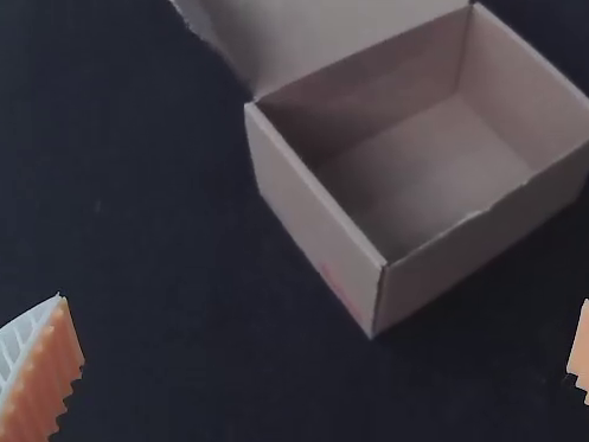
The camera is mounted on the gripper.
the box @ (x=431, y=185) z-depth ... 427 mm
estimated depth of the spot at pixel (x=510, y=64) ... 394 mm
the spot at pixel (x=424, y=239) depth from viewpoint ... 405 mm
